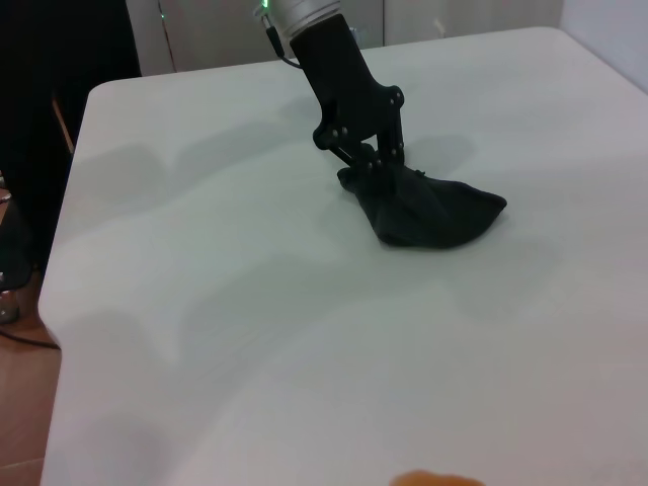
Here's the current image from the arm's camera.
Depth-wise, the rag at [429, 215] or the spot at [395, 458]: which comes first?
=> The spot at [395, 458] is nearer the lens.
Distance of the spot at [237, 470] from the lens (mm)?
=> Estimated at 344 millimetres.
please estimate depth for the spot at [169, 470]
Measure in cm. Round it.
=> Roughly 35 centimetres from the viewpoint.
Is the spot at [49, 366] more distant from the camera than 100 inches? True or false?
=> False
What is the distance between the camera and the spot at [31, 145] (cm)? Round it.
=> 131 centimetres from the camera.
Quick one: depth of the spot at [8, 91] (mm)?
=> Roughly 1221 millimetres from the viewpoint.
